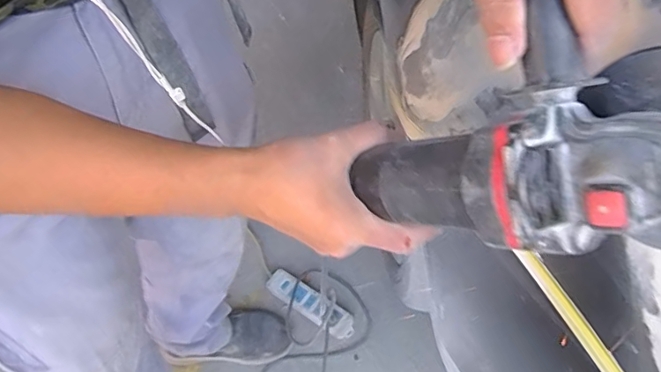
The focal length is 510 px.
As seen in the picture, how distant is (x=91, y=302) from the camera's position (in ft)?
1.74

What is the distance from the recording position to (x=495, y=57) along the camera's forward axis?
25.2 cm

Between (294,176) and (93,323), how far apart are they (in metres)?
0.33

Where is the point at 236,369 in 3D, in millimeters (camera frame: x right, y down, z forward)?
(-188, 368, 1029)

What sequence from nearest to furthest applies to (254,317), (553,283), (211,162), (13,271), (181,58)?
(211,162), (553,283), (13,271), (181,58), (254,317)

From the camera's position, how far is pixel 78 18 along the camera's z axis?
0.42m

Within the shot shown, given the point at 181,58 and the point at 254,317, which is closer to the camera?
the point at 181,58

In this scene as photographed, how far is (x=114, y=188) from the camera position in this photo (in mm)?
329

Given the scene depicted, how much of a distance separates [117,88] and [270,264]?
728mm

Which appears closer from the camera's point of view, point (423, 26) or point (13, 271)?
point (13, 271)

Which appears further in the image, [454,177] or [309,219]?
[309,219]

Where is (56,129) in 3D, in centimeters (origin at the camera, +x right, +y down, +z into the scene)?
(-17.7, -3.7, 33.3)

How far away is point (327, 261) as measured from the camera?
114.1 cm

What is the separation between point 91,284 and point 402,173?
0.38 m

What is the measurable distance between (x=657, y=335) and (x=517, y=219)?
15.6cm

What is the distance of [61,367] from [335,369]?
0.59 m

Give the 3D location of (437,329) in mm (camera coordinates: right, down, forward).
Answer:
(136, 182, 654)

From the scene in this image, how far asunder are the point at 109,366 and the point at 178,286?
283 millimetres

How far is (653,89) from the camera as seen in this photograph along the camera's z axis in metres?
0.25

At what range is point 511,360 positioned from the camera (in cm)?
52.6

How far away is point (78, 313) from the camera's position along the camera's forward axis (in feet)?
1.71

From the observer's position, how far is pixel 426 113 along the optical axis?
53.4cm

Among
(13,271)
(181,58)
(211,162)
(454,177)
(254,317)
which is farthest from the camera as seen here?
(254,317)
